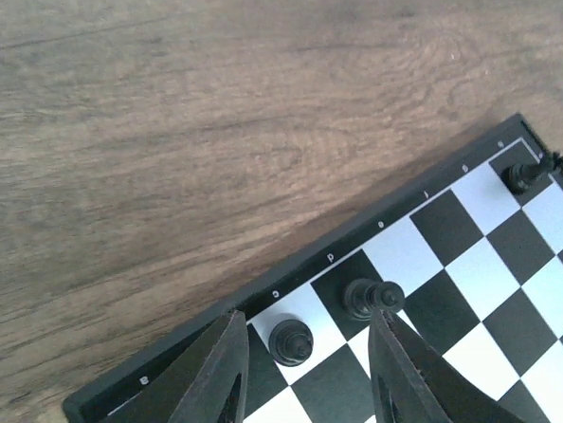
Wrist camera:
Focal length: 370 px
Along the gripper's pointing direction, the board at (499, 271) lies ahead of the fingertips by 8.9 centimeters.
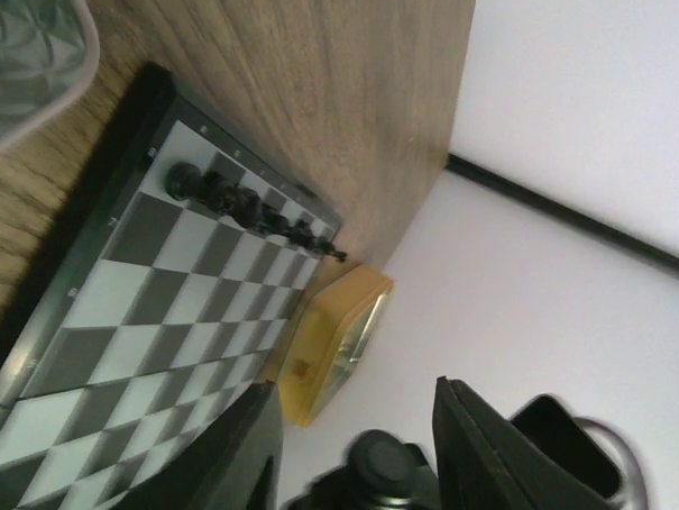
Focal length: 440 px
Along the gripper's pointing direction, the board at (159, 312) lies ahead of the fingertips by 12.1 centimeters.
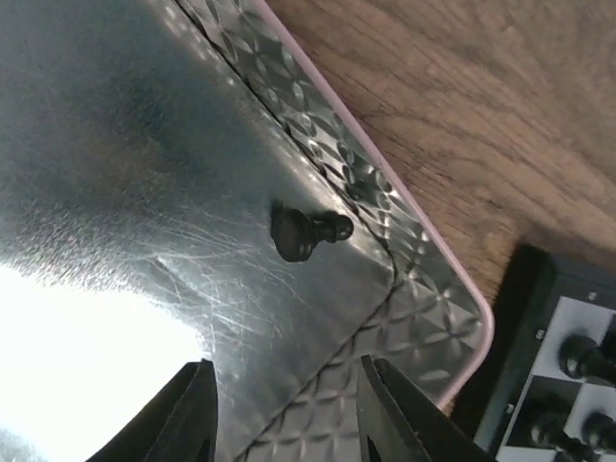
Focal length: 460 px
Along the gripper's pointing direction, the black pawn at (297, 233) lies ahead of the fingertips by 5.2 centimeters.
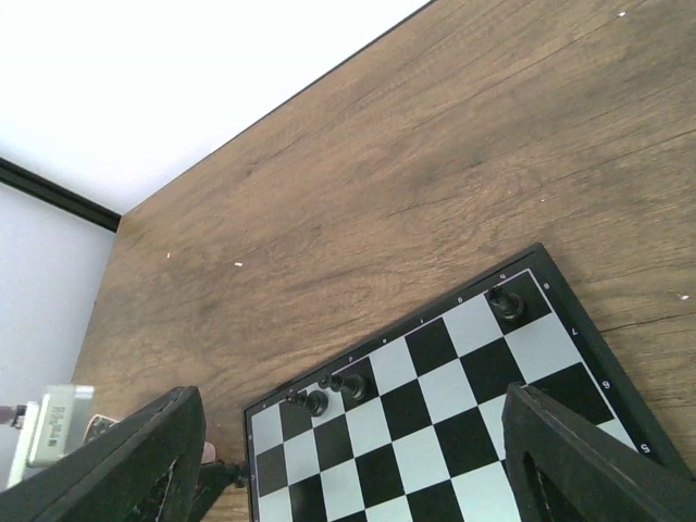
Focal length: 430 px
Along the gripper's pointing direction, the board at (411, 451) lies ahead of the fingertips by 11.8 centimeters.
